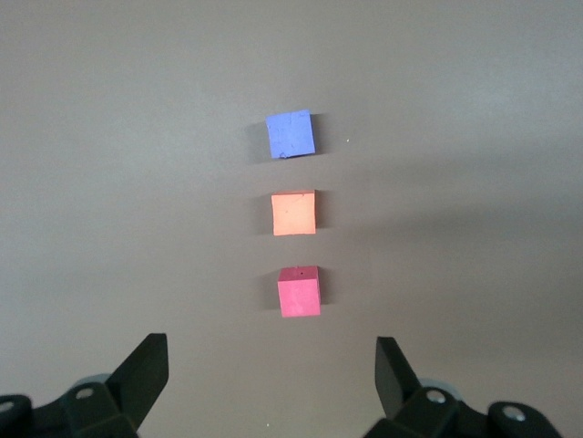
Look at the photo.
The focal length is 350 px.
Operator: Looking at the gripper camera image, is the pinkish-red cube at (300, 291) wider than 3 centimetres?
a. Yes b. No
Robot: a
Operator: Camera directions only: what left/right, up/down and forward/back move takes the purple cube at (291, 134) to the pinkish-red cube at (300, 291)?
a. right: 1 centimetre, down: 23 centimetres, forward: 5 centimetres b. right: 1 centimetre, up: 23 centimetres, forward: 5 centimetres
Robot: a
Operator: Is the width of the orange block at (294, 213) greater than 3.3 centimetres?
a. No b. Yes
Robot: b
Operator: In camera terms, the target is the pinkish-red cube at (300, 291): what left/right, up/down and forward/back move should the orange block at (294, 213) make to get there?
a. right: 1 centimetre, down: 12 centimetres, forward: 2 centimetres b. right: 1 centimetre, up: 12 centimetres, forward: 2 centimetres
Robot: a
